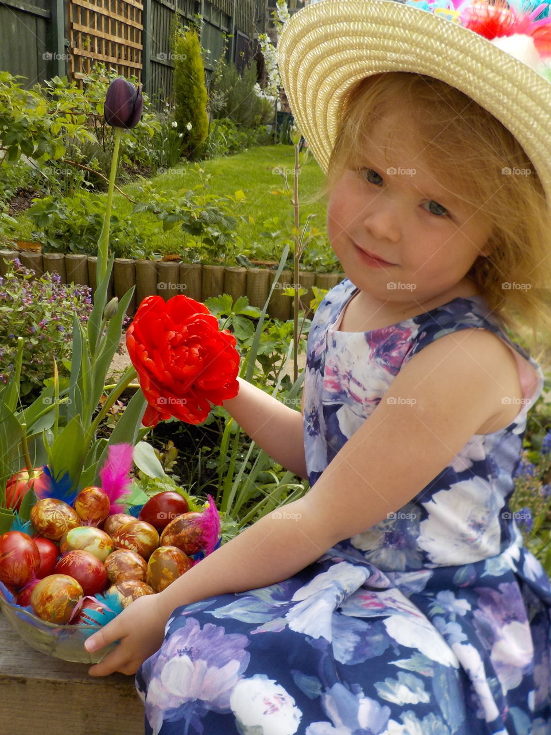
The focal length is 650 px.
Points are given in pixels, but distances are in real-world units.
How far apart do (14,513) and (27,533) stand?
8 centimetres

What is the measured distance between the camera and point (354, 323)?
1083 mm

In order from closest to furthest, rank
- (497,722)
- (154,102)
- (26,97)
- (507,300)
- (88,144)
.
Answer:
(497,722), (507,300), (26,97), (88,144), (154,102)

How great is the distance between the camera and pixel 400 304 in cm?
99

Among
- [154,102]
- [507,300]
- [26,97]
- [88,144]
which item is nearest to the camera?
[507,300]

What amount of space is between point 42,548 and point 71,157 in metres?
4.28

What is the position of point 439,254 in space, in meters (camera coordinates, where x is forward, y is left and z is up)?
(0.86, -0.22, 0.15)

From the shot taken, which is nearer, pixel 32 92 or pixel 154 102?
pixel 32 92

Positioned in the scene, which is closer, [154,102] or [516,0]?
[516,0]

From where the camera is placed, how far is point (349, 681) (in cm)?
75

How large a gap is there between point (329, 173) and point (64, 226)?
2596 millimetres

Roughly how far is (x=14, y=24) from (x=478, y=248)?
530 centimetres

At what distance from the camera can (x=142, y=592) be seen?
93cm

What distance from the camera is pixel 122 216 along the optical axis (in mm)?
3578

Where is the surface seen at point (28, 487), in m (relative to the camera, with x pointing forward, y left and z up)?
(1.13, 0.43, -0.21)

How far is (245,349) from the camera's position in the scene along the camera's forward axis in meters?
2.16

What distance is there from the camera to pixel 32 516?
1.02 meters

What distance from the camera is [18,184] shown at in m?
4.23

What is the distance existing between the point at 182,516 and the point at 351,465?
0.33 metres

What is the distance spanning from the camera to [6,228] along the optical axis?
335cm

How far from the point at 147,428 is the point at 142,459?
0.17 meters

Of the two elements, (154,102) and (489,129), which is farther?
(154,102)

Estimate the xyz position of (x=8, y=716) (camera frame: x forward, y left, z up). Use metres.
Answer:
(0.98, 0.40, -0.53)
